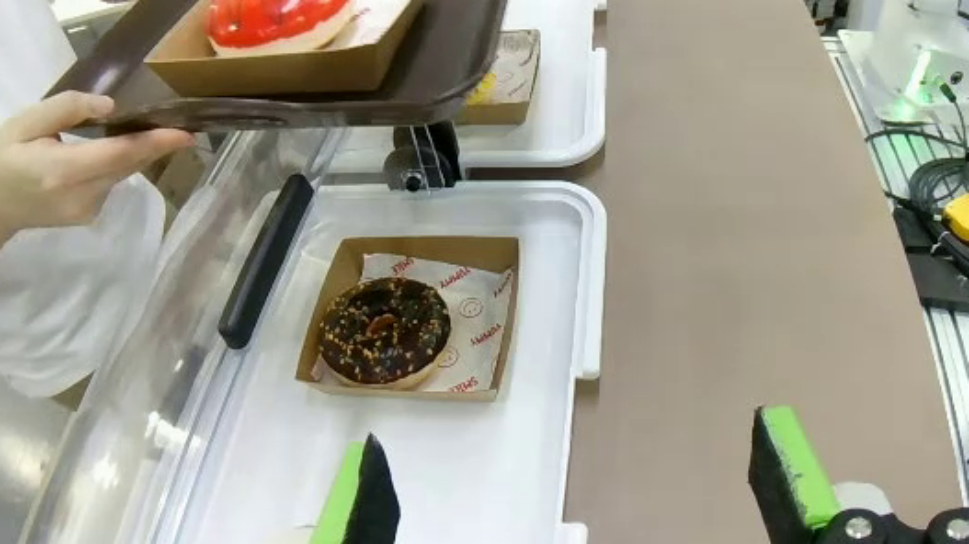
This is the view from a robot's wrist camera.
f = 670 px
Input: Claim one: the red-glazed donut at <293, 4> sits left of the yellow plug at <966, 215>. Claim two: the red-glazed donut at <293, 4> sits right of the yellow plug at <966, 215>. Which claim is false, the second claim or the first claim?
Output: the second claim
Input: Counting objects from the left edge of the photo, would the red-glazed donut at <293, 4> be counted before the yellow plug at <966, 215>?
Output: yes
Input: Cropping in from just one edge, from which edge, top or bottom, would the red-glazed donut at <293, 4> survive longer than the yellow plug at <966, 215>?
Output: bottom
